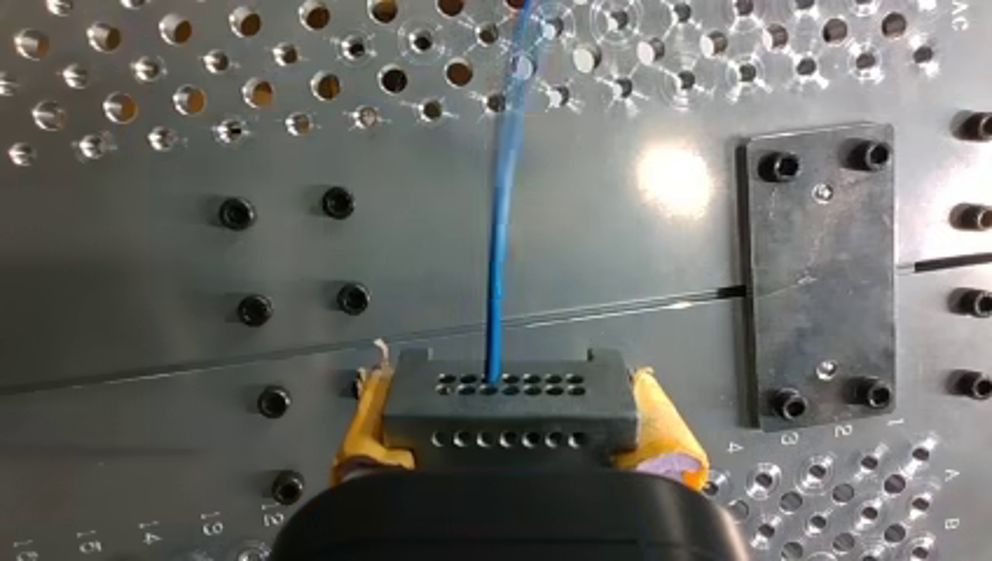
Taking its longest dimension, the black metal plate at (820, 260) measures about 4 inches.
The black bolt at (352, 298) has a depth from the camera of 9 inches.
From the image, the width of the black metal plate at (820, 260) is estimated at 2 inches.
